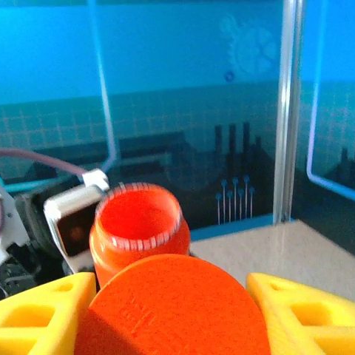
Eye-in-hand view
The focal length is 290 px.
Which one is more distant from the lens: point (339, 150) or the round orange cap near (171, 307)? It would be point (339, 150).
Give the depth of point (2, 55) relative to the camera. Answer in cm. That's 60.8 centimeters.
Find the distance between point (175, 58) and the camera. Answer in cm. Close to 71.3 centimeters.
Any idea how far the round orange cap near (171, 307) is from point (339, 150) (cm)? The distance is about 75.2 centimeters.
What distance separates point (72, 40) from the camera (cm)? Somewhere near 63.9 centimeters.
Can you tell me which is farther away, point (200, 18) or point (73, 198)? It would be point (200, 18).
